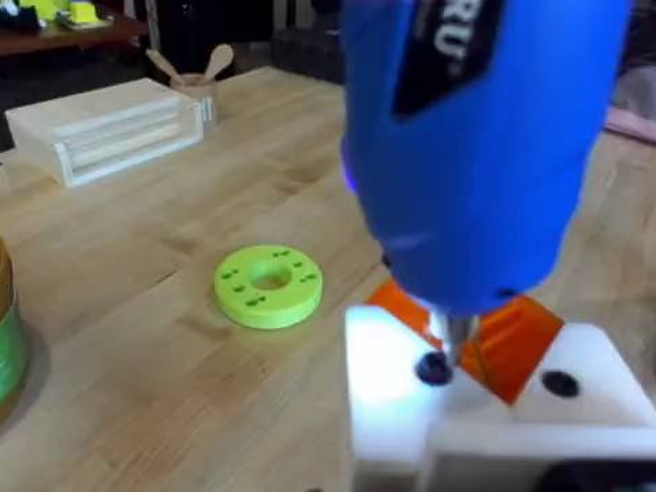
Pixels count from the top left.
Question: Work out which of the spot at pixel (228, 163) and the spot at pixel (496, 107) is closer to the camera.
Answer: Of the spot at pixel (228, 163) and the spot at pixel (496, 107), nearest the camera position is the spot at pixel (496, 107).

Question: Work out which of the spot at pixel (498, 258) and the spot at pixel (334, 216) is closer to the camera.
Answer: Of the spot at pixel (498, 258) and the spot at pixel (334, 216), nearest the camera position is the spot at pixel (498, 258).

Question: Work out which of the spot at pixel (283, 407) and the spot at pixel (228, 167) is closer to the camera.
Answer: Of the spot at pixel (283, 407) and the spot at pixel (228, 167), nearest the camera position is the spot at pixel (283, 407).

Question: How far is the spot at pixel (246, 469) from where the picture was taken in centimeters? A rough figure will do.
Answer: The depth at the spot at pixel (246, 469) is 30cm.

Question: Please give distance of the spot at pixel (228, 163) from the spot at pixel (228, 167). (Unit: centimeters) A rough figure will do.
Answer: The direct distance between the spot at pixel (228, 163) and the spot at pixel (228, 167) works out to 1cm.

